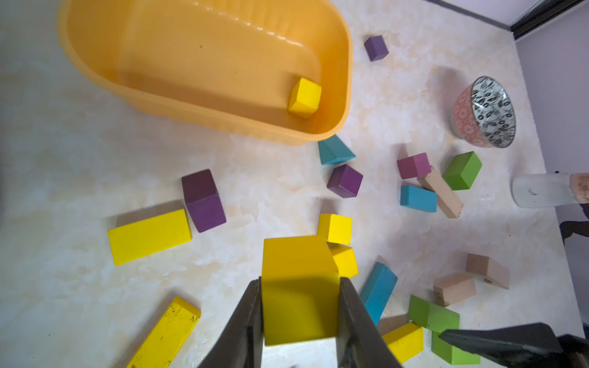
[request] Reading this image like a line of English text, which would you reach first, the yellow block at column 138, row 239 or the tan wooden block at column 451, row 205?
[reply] the yellow block
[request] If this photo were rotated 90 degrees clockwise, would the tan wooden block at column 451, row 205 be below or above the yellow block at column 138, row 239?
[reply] below
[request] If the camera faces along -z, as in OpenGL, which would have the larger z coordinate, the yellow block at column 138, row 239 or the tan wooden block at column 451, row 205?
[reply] the yellow block
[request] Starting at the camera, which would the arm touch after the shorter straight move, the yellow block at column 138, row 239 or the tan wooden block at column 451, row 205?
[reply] the yellow block
